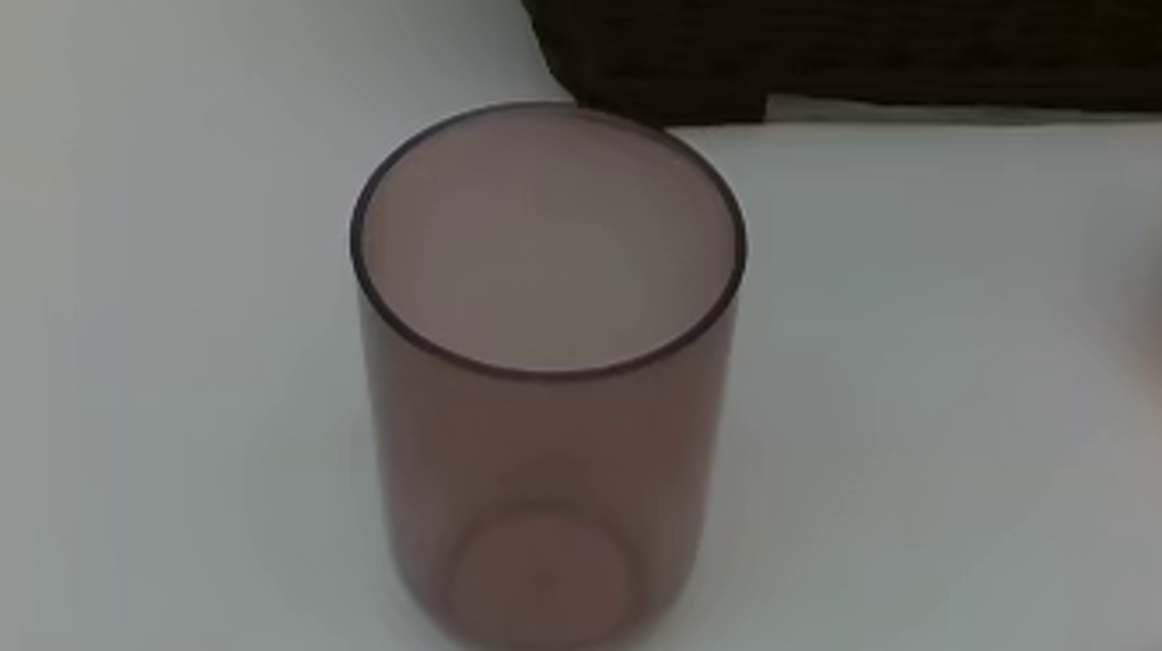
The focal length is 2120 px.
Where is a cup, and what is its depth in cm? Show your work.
Location: (547, 390)
Edge pixels: (364, 355), (720, 414)
Size in the image = sqrt((720 - 364)^2 + (414 - 355)^2) = 361 px
Physical size ≈ 6.6 cm
Depth = focal length * physical size / size in the image = 2120 * 6.6 / 361 = 38.8 cm
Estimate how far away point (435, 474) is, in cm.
39.0
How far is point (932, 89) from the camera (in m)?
0.532
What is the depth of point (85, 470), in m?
0.472
